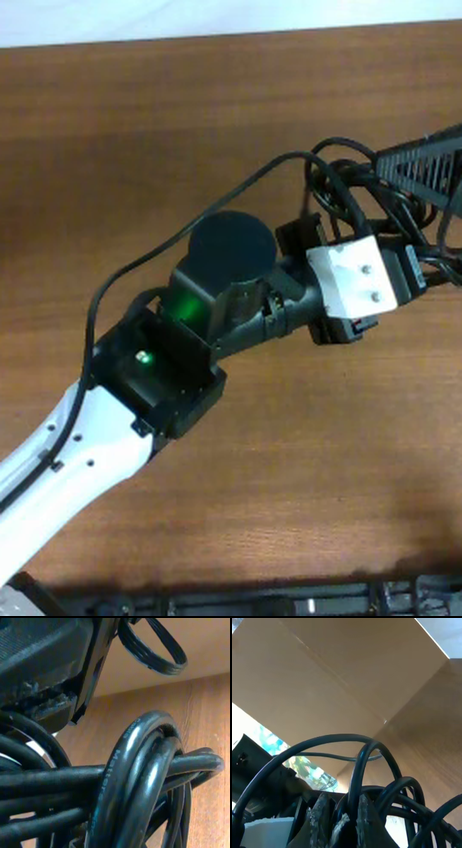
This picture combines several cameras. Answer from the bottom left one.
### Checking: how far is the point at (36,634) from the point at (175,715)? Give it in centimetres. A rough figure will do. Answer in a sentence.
In the real scene, the point at (36,634) and the point at (175,715) are separated by 64 centimetres, point to point.

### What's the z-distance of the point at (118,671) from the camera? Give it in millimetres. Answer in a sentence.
In this image, the depth of the point at (118,671) is roughly 852 millimetres.

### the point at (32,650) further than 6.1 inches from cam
no

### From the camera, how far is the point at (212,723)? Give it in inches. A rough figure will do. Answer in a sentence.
The point at (212,723) appears at a camera distance of 24 inches.

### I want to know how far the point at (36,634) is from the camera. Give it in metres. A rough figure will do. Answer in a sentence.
The distance between the lens and the point at (36,634) is 0.06 metres.

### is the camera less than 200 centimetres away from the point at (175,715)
yes

